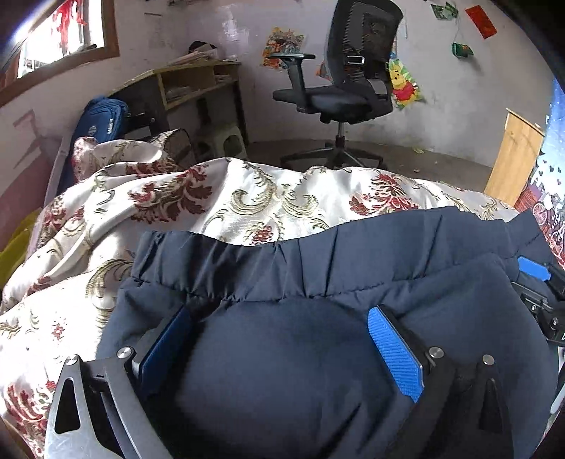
**Identify whichever of the floral bedspread at x=247, y=197 and the black office chair at x=345, y=81 lies farther from the camera.
[A] the black office chair
[B] the floral bedspread**
A

**What depth would a depth sensor at the camera report for the wooden desk at x=191, y=85?
[A] 57 inches
[B] 27 inches**
B

**What's the range from the camera to pixel x=166, y=165?
[A] 33 inches
[B] 16 inches
[C] 68 inches**
B

